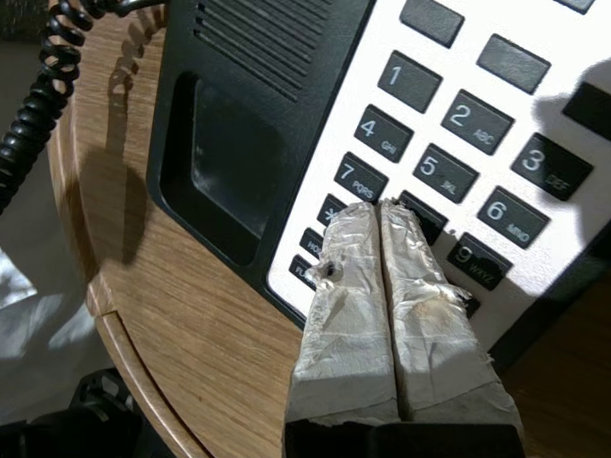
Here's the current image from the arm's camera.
[INFO] the keys camera range (inches): 4
